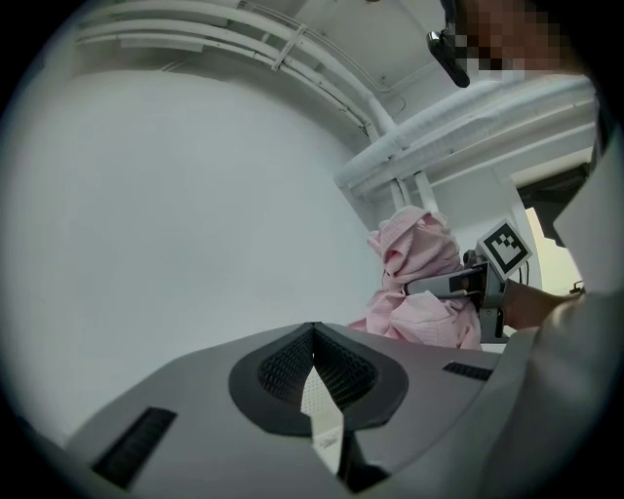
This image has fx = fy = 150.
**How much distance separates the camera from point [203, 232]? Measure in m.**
0.488 metres

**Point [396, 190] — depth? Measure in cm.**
95.9 centimetres

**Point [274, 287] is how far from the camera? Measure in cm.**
61.8 centimetres

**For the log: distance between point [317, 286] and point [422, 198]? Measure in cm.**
87.8 centimetres

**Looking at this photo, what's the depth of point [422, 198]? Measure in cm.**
80.9 centimetres

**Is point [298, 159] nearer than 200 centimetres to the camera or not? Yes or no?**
Yes

